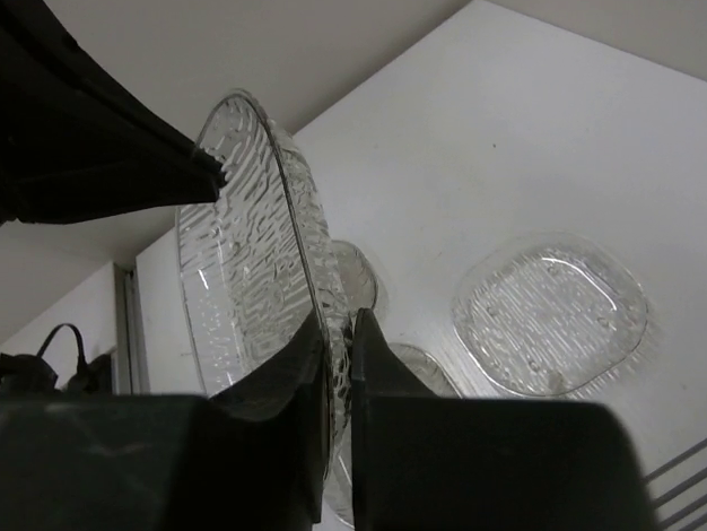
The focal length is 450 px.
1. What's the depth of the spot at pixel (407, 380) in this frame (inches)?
Roughly 3.3 in
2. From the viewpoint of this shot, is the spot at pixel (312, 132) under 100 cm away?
Yep
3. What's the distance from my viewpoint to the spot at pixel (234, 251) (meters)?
Roughly 0.217 m
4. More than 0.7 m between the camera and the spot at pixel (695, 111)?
Nope
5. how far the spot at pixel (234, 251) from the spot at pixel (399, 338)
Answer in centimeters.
Roughly 25.0 cm
